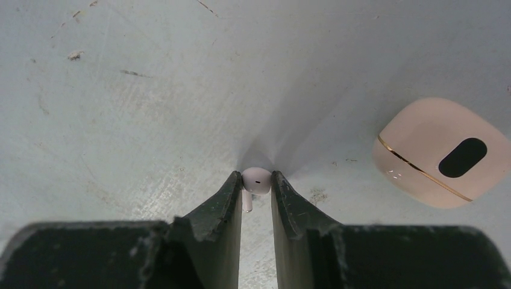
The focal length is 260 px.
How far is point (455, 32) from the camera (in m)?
0.11
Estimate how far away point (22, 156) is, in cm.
17.2
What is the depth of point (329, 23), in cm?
11.1
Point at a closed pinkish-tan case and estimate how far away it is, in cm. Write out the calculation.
Position in the image: (436, 153)
Endpoints: (392, 119), (491, 188)
Apparent size = sqrt((491 - 392)^2 + (188 - 119)^2) = 121 px
Actual size ≈ 5.2 cm
Depth = focal length * actual size / apparent size = 260 * 5.2 / 121 = 11.2 cm
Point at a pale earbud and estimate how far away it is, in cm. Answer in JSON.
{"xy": [257, 179], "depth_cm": 14.8}
